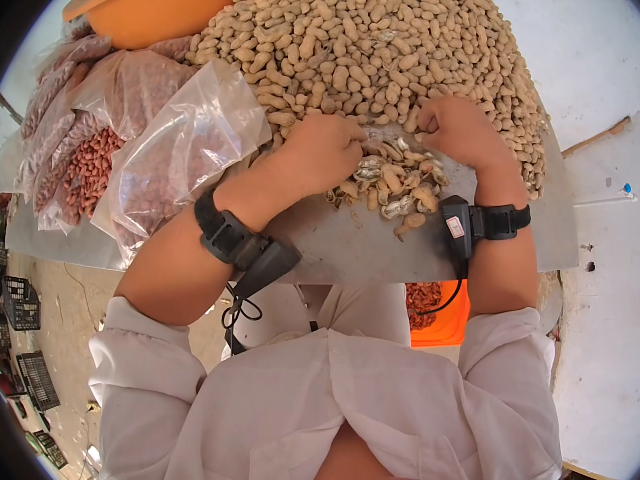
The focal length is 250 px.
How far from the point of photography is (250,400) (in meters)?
0.170

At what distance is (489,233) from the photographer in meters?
0.212

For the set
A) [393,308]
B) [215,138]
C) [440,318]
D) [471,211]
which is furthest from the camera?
[440,318]

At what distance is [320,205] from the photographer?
0.898ft

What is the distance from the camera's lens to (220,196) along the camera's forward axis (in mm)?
189

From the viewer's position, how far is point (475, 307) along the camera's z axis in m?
0.258

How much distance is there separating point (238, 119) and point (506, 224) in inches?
12.55

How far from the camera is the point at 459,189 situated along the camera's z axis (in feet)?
0.931

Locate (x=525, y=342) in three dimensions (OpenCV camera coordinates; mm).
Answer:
(216, 111, 175)

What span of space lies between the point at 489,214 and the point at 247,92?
29.6 cm

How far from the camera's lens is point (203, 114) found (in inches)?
6.65

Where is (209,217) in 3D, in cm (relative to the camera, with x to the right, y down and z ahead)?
(-8.9, -1.8, 18.4)

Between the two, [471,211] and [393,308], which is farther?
[393,308]

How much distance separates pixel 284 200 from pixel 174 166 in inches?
4.76

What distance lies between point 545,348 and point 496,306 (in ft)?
0.276

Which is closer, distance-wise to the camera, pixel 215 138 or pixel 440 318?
pixel 215 138

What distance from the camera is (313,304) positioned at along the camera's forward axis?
996 millimetres

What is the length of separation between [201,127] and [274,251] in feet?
0.422

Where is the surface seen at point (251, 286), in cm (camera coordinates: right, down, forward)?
(-6.5, 4.4, 22.4)

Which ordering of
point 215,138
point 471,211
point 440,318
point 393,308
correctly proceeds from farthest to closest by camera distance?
point 440,318
point 393,308
point 471,211
point 215,138

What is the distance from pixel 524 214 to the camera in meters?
0.192

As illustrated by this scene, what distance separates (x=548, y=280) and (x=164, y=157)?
2.061m

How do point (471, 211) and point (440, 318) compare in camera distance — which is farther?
point (440, 318)
